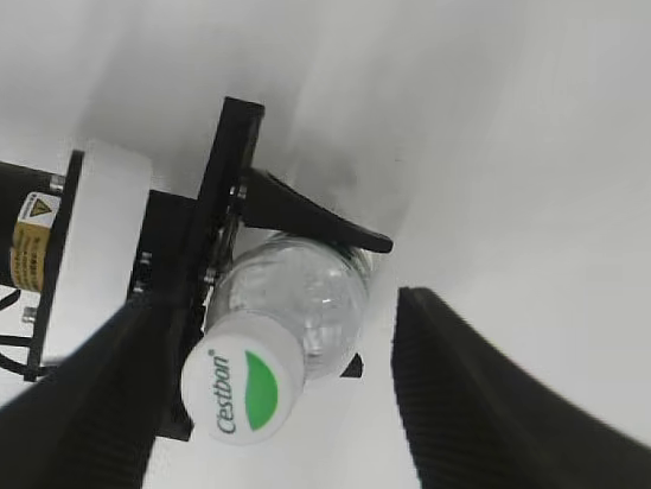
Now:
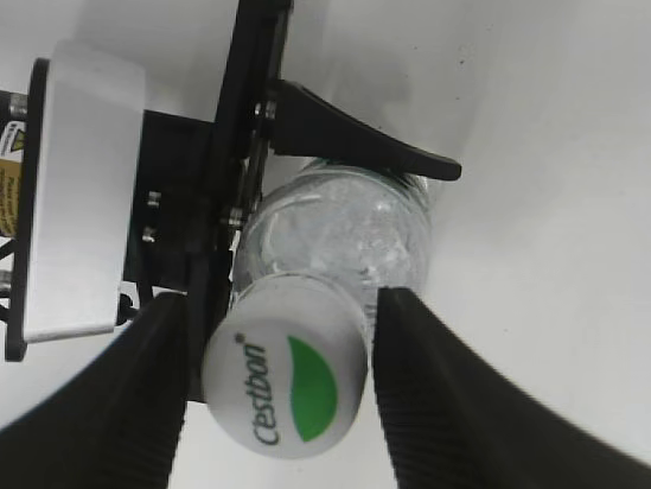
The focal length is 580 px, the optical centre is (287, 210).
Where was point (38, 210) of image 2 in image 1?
[64, 261]
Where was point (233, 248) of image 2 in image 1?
[205, 303]
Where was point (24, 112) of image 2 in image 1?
[61, 189]
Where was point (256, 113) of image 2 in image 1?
[231, 193]
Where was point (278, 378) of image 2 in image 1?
[236, 382]
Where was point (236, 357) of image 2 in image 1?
[208, 366]
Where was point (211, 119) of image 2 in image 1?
[195, 197]
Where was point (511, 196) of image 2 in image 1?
[438, 269]
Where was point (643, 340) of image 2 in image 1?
hidden
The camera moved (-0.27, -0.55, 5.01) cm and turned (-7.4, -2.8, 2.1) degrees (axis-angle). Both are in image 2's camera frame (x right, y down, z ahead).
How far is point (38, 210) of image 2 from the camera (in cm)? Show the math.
In image 1: (64, 261)
Lens distortion: small
With the camera's turn undone = (64, 261) rotated by (7.4, 2.8, -2.1) degrees = (97, 193)
Parallax in x = 97 - 38 = 59 px
Pixels from centre = 97 - 287 = -190 px
Depth = (focal length × move right - pixels from centre × move ahead) / parallax = (580 × (-0.27) - (-190) × 5.01) / 59 = (-156.6 - (-951.9)) / 59 = 795.3 / 59 = 13.5 cm
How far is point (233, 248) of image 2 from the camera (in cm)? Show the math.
In image 1: (205, 303)
Lens distortion: small
With the camera's turn undone = (205, 303) rotated by (7.4, 2.8, -2.1) degrees = (237, 229)
Parallax in y = 229 - 248 = -19 px
Pixels from centre = 229 - 210 = 19 px
Depth = (focal length × move down - pixels from centre × move ahead) / parallax = (580 × (-0.55) - 19 × 5.01) / (-19) = (-319 - 95.19) / (-19) = -414.19 / (-19) = 21.8 cm
